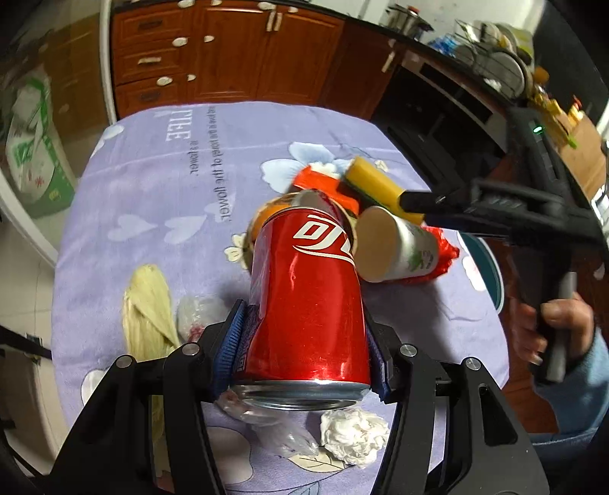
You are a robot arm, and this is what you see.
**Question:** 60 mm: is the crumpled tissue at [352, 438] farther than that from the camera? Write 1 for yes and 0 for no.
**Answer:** 1

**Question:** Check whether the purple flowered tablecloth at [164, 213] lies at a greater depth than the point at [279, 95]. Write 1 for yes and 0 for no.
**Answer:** 0

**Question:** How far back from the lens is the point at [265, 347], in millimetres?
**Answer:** 75

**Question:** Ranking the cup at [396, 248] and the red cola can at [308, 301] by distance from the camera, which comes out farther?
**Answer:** cup

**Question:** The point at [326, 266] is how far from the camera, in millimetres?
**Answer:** 96

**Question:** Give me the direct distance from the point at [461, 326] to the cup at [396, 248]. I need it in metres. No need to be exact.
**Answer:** 0.18

